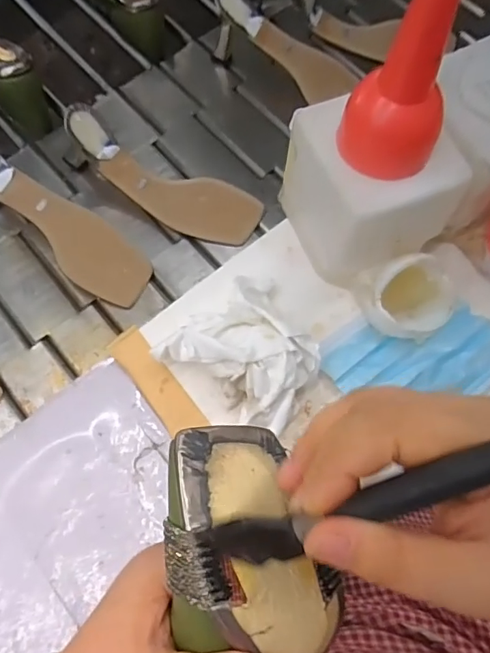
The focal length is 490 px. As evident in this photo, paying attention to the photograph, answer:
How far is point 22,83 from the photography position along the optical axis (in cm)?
59.7

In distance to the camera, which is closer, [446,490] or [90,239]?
[446,490]

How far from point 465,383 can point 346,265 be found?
0.478 ft

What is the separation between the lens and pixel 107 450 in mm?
408

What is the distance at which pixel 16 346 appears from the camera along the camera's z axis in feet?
1.649

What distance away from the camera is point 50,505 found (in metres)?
0.391

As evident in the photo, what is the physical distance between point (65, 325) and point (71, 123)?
8.12 inches

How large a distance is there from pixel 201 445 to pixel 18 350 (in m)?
0.352

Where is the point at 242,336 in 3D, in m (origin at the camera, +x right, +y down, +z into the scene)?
(-0.002, 0.009, 0.403)

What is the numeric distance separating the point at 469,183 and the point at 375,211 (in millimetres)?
77

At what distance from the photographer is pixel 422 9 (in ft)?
1.023

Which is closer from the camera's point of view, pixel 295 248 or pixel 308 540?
pixel 308 540

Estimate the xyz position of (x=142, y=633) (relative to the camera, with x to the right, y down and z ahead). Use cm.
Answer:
(-4.9, 14.6, 21.6)

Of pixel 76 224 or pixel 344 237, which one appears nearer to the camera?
pixel 344 237

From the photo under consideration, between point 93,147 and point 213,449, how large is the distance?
42.7 cm

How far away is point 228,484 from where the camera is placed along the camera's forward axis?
0.729 ft

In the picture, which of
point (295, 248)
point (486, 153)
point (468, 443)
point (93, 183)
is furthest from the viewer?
point (93, 183)

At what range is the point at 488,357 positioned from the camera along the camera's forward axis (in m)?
0.441

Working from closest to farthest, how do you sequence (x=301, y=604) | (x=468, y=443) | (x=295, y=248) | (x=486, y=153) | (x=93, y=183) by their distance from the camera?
(x=468, y=443) → (x=301, y=604) → (x=486, y=153) → (x=295, y=248) → (x=93, y=183)

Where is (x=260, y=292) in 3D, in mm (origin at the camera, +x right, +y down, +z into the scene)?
(13, -29, 448)

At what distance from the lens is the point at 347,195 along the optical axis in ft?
1.289

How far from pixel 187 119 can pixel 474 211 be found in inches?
14.88

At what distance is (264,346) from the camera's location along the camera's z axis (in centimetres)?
38.9
